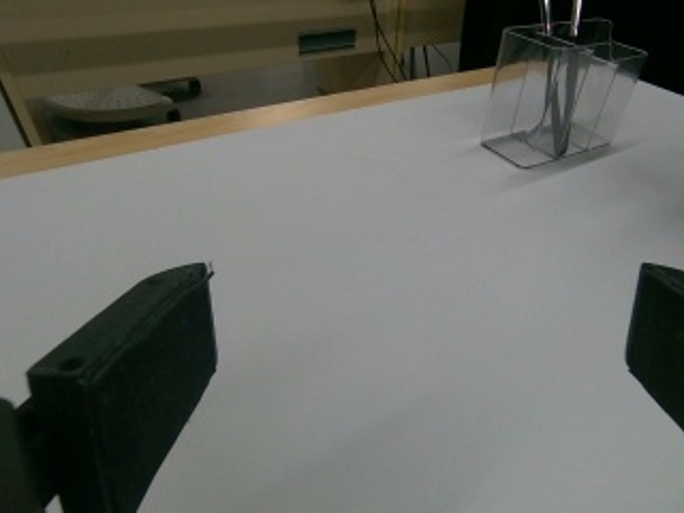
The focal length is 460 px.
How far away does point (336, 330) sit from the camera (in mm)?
247

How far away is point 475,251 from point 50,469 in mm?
272

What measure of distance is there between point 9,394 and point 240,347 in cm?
10.1

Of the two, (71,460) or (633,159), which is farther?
(633,159)

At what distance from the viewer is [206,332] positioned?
9.3 cm

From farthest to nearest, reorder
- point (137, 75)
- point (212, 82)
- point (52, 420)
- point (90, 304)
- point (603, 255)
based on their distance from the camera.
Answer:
1. point (212, 82)
2. point (137, 75)
3. point (603, 255)
4. point (90, 304)
5. point (52, 420)

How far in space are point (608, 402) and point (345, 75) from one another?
1.972 m

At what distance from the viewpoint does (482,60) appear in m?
1.514

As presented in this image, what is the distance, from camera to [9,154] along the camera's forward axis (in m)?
0.430

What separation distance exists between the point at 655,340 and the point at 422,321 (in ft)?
0.569

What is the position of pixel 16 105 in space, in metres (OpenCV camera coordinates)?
(-0.833, -0.387, 1.229)

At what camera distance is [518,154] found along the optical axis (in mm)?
393

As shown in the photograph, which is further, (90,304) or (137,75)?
(137,75)

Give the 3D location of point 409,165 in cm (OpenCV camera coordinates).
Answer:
(5.8, -7.7, 39.0)

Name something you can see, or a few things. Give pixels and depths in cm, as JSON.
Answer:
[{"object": "holder", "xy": [563, 97], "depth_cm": 35.7}]

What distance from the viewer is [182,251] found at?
0.297 metres

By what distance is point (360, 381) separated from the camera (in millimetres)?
221

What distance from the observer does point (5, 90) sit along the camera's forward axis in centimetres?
120.4
